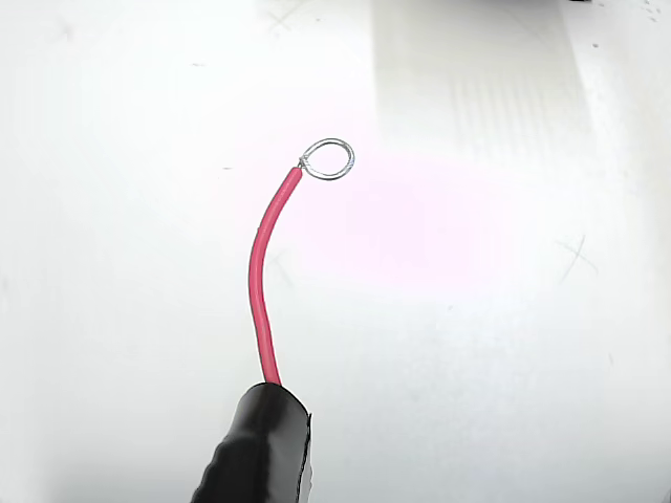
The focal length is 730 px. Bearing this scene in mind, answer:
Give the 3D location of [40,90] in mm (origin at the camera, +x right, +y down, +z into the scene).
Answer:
(-144, -75, 292)

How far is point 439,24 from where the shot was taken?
0.999 ft

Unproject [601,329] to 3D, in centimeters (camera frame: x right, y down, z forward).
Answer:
(8.7, 2.7, 24.1)

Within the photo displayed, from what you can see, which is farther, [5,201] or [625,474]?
[5,201]

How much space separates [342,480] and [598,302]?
10.9 centimetres

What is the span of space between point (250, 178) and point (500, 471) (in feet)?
0.459

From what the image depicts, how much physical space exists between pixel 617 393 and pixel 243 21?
0.221 metres

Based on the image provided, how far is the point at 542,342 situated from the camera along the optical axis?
0.239 meters

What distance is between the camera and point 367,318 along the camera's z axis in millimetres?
244

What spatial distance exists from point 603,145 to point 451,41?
8.0 centimetres

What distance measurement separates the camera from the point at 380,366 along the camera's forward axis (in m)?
0.236

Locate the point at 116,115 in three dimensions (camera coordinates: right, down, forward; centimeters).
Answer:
(-10.0, -5.8, 28.4)

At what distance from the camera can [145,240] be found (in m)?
0.257

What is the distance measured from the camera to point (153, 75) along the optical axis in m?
0.293

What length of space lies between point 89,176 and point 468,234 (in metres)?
0.149

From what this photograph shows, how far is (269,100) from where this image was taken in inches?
11.25

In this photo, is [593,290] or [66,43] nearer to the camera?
[593,290]

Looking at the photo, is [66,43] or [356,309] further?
[66,43]

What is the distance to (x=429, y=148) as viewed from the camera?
0.274 metres

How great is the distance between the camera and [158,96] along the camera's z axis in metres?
0.288

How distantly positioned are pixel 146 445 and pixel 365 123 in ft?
0.484
